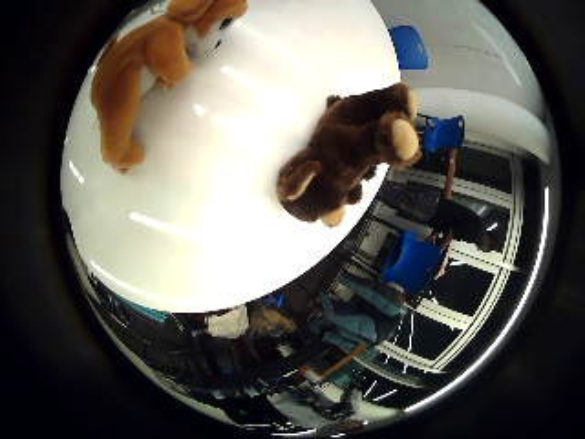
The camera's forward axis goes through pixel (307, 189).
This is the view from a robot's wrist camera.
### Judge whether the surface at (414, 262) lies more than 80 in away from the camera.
Nope

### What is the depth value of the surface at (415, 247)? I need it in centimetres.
Roughly 90 cm from the viewpoint.

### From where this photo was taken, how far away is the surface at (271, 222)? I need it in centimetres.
I'd estimate 19 cm.

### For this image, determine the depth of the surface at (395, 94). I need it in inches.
About 4 in from the camera.

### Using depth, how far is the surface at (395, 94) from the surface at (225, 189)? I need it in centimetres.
21 cm or so.

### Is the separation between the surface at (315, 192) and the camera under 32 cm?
Yep

